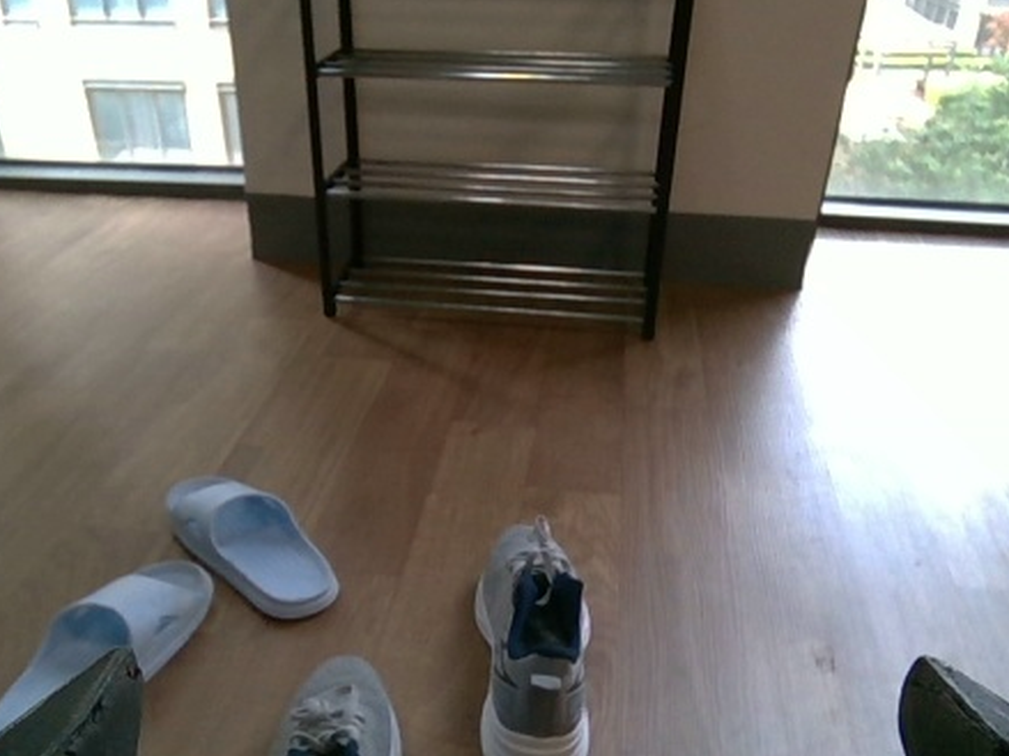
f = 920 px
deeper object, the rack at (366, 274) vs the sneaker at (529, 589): The rack.
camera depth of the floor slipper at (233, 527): 92 cm.
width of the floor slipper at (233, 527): 10 cm.
